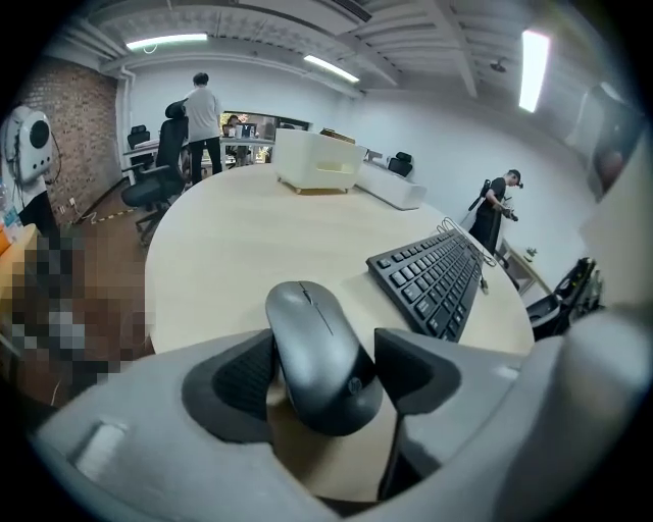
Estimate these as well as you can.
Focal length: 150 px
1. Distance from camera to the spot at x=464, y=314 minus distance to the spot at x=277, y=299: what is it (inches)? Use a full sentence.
Subtracting the depth of the spot at x=277, y=299 from that of the spot at x=464, y=314 gives 1.7 inches.
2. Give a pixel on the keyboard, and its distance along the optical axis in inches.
x=435, y=280, 6.5 inches
